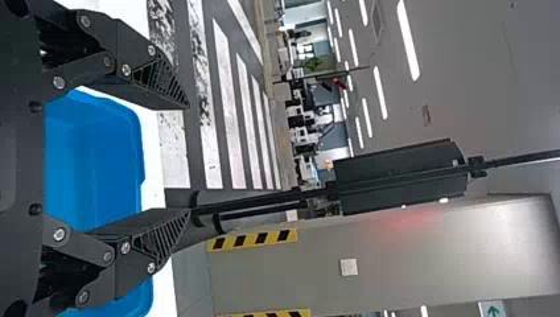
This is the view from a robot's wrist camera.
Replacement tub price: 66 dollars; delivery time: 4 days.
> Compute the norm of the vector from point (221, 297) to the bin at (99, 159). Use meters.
2.26 m
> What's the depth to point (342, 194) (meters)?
1.63 m
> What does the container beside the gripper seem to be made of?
It seems to be made of plastic.
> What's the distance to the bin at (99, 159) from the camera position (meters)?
0.46 m
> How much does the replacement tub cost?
The replacement tub costs 66 dollars.
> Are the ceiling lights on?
Yes, the ceiling lights are glowing bright white.
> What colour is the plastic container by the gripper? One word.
Blue
